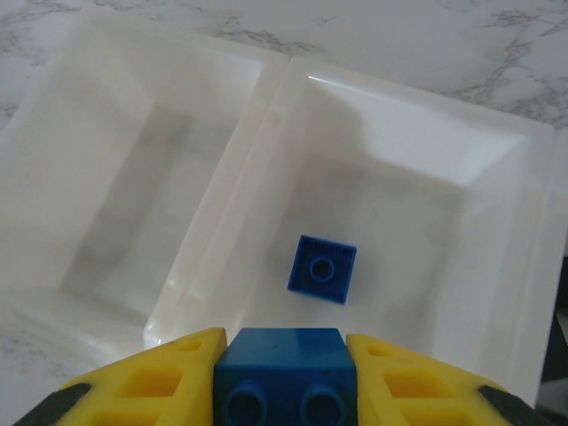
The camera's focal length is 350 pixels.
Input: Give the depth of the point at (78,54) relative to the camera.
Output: Around 7.2 inches.
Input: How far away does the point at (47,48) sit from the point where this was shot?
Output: Roughly 11.2 inches.
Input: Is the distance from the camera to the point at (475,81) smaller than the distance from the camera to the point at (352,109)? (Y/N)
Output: N
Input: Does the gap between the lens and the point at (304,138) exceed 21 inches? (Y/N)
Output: N
